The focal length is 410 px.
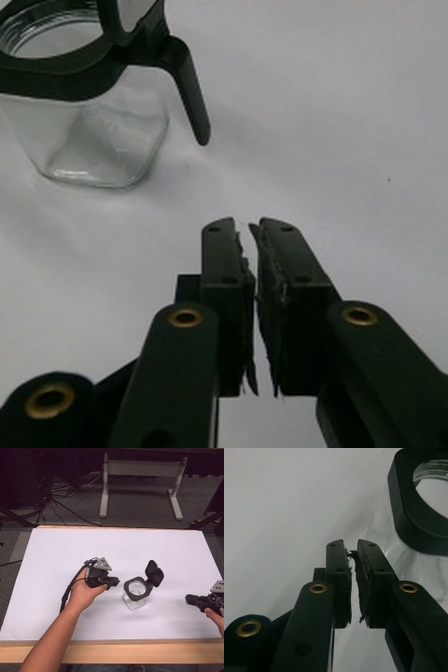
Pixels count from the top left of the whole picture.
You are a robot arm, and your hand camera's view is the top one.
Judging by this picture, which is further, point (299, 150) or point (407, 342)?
point (299, 150)

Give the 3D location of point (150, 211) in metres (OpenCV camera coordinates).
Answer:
(-0.041, -0.007, 0.224)

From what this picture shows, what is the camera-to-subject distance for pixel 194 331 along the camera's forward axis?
0.07 metres

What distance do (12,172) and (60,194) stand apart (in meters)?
0.04

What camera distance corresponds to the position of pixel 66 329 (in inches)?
7.41

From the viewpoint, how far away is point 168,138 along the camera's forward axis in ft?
0.84

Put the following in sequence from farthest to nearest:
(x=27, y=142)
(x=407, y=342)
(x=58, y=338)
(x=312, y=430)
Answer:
(x=27, y=142) → (x=58, y=338) → (x=312, y=430) → (x=407, y=342)

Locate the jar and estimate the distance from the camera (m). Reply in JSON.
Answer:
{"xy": [88, 131], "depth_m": 0.251}

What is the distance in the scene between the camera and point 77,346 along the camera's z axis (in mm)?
183

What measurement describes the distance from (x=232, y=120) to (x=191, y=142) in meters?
0.03

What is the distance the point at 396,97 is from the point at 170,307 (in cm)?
24.5

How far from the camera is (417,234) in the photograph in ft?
0.68

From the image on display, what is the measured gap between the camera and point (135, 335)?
0.606 feet

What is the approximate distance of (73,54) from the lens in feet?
0.56

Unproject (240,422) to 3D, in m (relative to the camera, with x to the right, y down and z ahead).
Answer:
(0.006, 0.080, 0.162)

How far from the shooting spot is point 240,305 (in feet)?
0.25

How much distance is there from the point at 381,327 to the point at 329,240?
144 millimetres

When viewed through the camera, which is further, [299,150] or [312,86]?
[312,86]
